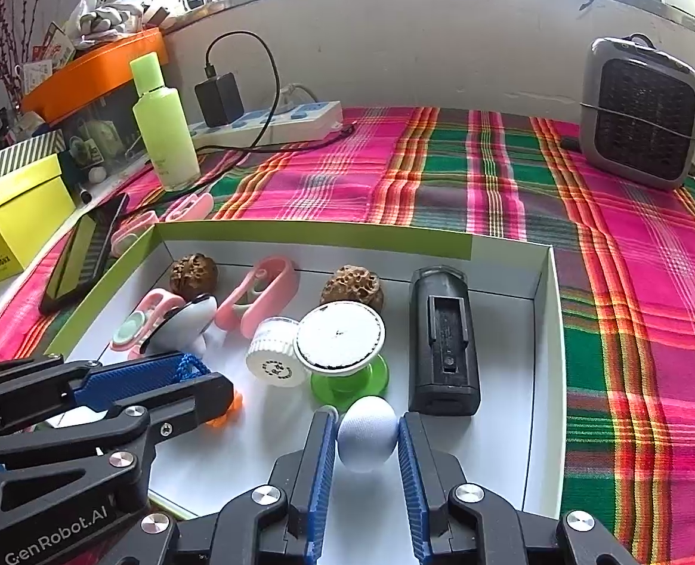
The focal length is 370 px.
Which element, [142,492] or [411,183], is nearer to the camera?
[142,492]

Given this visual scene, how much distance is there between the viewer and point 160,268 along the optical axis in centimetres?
23.4

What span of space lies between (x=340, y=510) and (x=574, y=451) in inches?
3.67

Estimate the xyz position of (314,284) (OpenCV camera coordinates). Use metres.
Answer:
(-0.018, 0.001, 0.200)

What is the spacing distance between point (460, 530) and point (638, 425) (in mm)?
109

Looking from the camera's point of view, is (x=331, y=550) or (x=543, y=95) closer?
(x=331, y=550)

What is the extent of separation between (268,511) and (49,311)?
0.992 feet

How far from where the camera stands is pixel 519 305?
0.168 m

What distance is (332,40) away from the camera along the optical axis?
1.541ft

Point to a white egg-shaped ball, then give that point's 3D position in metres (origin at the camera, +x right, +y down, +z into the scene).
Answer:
(366, 434), at (0.006, 0.046, 0.105)

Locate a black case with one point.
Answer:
[442,343]

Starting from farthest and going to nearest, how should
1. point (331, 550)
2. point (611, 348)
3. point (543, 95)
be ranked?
point (543, 95) → point (611, 348) → point (331, 550)

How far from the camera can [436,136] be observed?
349 mm

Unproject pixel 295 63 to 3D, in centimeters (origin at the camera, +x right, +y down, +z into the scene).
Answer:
(-8.4, -35.1, 50.6)

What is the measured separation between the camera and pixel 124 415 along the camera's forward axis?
9.7 cm

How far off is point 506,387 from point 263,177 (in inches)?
10.50

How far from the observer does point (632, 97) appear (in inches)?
8.35

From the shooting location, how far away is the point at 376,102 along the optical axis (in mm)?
517

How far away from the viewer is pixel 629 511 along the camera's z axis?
3.41 inches
